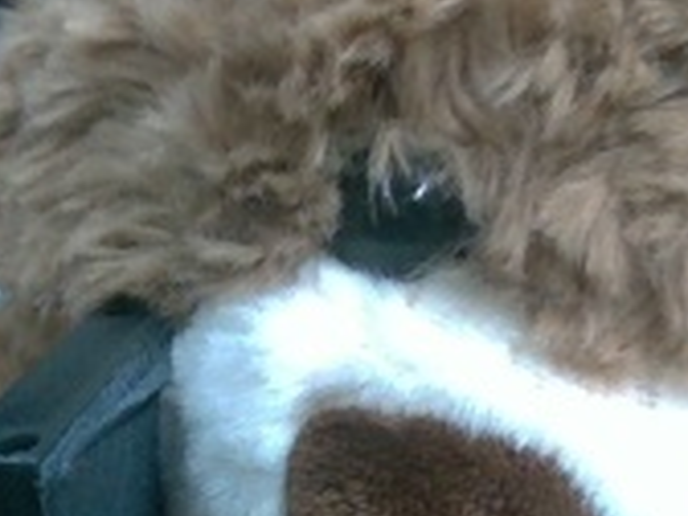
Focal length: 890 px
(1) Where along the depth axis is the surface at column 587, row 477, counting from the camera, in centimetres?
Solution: Roughly 7.3 centimetres
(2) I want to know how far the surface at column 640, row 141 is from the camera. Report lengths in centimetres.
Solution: Roughly 7.7 centimetres
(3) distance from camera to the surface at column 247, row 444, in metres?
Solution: Roughly 0.082 metres
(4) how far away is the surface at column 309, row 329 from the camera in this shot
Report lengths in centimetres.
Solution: Roughly 8.3 centimetres
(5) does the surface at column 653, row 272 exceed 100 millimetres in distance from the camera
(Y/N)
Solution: N
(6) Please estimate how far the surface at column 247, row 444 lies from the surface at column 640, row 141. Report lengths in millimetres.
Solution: Roughly 45 millimetres
